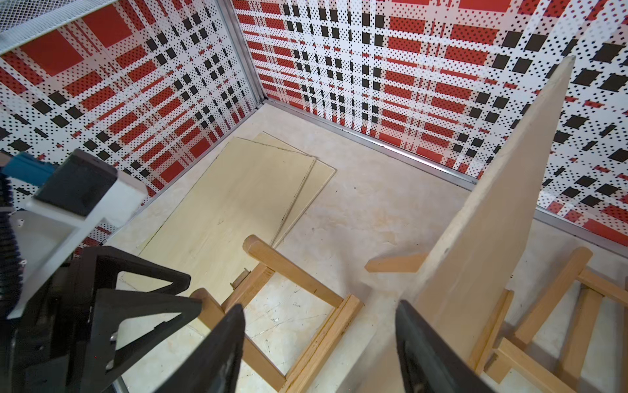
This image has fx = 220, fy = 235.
hmm, the easel at pixel (334, 325)... left of my hand or right?
=> right
Given the gripper's current pointing direction, how far ahead of the fingertips is the easel at pixel (334, 325) in centimeters?
=> 17.1
up or down in the cam view to aim at the easel at pixel (334, 325)
=> down
